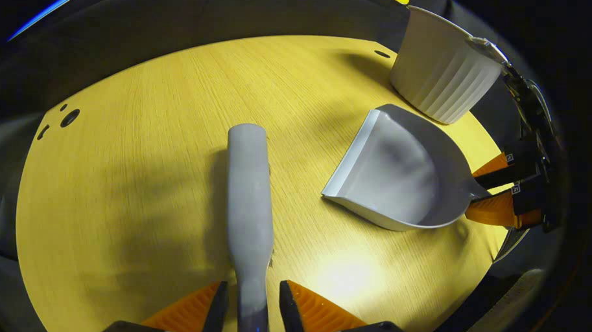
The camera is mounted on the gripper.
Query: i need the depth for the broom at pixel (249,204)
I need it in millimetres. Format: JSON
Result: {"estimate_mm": 138}
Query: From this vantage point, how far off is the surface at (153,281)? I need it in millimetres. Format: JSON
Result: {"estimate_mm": 122}
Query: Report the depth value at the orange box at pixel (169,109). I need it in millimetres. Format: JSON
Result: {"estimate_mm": null}
